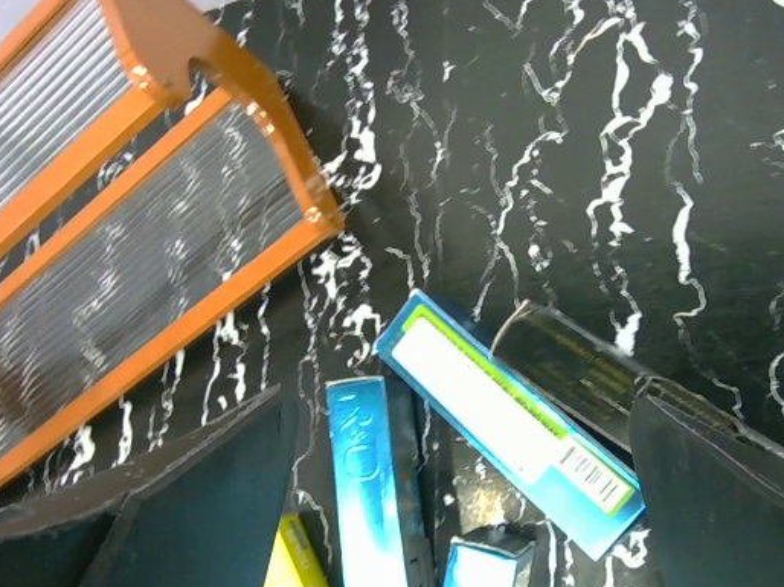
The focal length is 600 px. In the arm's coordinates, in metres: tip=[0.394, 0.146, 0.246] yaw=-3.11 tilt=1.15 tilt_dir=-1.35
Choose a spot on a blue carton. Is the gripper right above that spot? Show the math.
Blue carton: at (577, 485)
Spot straight below the gripper: (602, 445)
Error right in the image ≈ -0.016 m
Error up in the image ≈ -0.021 m
Image right, in the arm's axes = (cos(yaw), sin(yaw)) = (cos(-3.11), sin(-3.11)) = (-1.000, -0.032)
Image up, in the arm's axes = (-sin(yaw), cos(yaw)) = (0.032, -1.000)
Move = error right * image right + error up * image up = -0.016 * (-1.000, -0.032) + (-0.021) * (0.032, -1.000) = (0.015, 0.022) m
New position = tip + move = (0.394, 0.146) + (0.015, 0.022) = (0.409, 0.168) m
Distance to move = sqrt(0.015^2 + 0.022^2) = 0.027 m
Lined up (within 0.02 m)? 0.027 >= 0.02, so no
